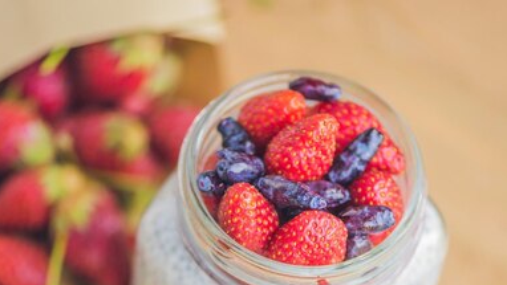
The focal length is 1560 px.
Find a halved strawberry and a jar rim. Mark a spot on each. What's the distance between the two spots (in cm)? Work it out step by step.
Halved strawberry: at (303, 149), depth ≈ 44.7 cm
Jar rim: at (276, 269), depth ≈ 44.3 cm
Offset in the image plane ≈ 3.5 cm
Depth offset = 44.7 - 44.3 = 0.4 cm
Distance = √(offset in the image plane² + depth offset²) = √(3.5² + 0.4²) = 3.5 cm
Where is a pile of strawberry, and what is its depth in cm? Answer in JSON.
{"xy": [47, 214], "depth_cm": 54.8}
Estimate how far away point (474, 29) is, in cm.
62.1
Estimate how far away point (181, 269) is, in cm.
47.9
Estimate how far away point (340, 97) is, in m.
0.485
